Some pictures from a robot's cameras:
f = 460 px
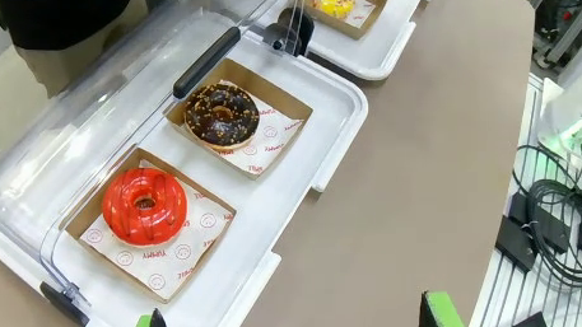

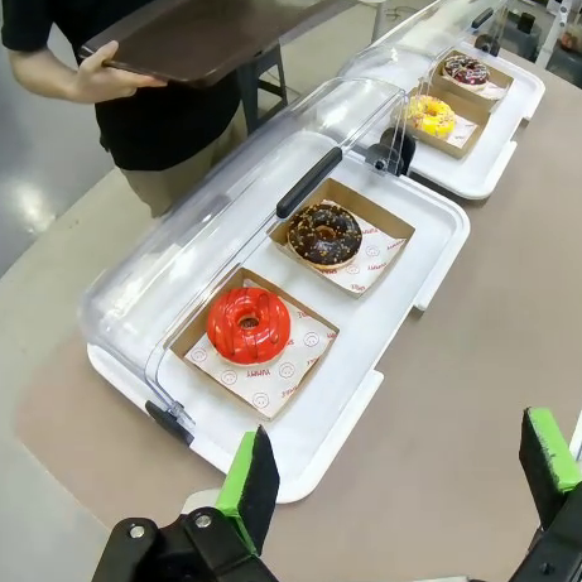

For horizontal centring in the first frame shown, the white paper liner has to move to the right.
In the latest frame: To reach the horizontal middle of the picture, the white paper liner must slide left.
